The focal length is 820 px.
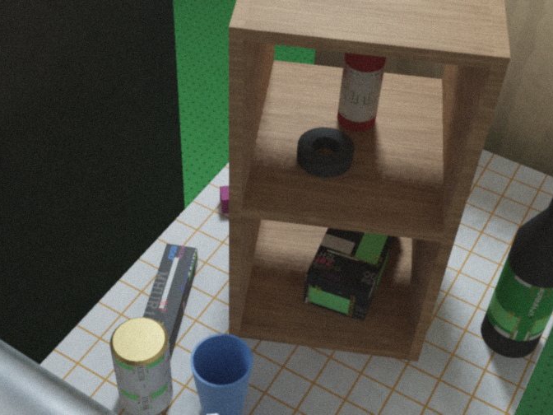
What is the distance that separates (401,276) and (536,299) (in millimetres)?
213

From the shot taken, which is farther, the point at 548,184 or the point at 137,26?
the point at 137,26

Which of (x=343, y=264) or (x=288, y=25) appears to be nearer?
(x=288, y=25)

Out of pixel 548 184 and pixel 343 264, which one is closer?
pixel 343 264

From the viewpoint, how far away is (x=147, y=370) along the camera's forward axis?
92.6 centimetres

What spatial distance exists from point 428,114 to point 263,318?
34.1cm

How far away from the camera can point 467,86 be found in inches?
33.86

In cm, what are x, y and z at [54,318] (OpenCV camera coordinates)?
(-43.7, 21.8, 162.2)

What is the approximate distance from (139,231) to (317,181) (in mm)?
921

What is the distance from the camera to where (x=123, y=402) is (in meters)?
0.994

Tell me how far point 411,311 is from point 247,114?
1.324 ft

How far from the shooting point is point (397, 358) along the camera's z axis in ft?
3.530

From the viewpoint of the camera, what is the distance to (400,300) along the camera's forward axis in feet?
3.690

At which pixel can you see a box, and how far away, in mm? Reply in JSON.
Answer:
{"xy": [347, 271], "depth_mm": 1077}

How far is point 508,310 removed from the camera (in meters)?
1.026

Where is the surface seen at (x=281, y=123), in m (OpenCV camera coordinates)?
(0.006, -0.102, 1.007)

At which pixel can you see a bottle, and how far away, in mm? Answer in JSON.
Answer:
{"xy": [536, 271], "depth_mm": 959}

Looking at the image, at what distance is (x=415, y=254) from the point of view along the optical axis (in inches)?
44.77

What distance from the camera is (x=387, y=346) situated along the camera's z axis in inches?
42.22
